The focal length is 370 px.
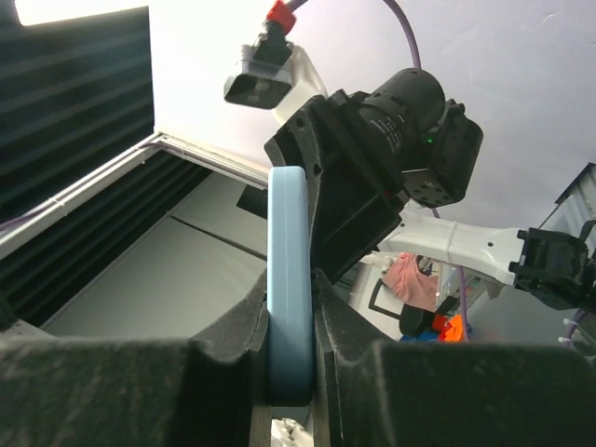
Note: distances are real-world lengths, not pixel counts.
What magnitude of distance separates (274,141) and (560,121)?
61.2 cm

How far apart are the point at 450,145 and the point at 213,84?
2.160 ft

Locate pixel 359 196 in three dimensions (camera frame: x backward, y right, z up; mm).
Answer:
(-245, 41, 20)

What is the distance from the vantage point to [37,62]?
1858 millimetres

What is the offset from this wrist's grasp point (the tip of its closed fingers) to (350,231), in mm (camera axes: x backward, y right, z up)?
(-91, 36, 17)

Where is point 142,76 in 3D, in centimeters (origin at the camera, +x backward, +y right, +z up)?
(-260.7, -112.7, 108.3)

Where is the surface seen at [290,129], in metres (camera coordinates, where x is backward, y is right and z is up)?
(-0.267, -0.006, 0.071)

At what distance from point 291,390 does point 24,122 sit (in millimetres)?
2396

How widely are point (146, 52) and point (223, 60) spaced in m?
2.162

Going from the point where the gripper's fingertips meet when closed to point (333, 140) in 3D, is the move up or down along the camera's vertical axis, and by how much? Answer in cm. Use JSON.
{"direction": "up", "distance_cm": 7.5}

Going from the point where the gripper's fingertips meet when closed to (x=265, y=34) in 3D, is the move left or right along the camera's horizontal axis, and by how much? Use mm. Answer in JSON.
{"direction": "left", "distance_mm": 20}

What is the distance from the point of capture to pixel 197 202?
12.382 feet

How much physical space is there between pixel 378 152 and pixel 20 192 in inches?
95.45

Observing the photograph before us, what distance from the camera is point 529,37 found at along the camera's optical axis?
0.580 meters

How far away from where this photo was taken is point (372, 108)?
0.891 feet

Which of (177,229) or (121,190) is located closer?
(121,190)

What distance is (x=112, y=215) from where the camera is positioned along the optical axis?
113.79 inches

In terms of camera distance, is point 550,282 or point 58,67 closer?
point 550,282

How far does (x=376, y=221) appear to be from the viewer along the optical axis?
0.805 ft

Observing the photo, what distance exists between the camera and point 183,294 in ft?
9.828

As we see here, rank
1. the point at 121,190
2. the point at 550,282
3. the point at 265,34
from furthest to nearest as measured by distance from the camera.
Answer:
the point at 121,190
the point at 550,282
the point at 265,34

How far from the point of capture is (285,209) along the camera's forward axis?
0.110 metres

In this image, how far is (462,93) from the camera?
0.664 m

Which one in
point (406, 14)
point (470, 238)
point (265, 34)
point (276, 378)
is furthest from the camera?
point (406, 14)

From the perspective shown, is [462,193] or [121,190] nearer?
[462,193]

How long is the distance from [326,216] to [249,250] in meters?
3.236

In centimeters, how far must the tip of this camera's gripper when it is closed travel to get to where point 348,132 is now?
12.6
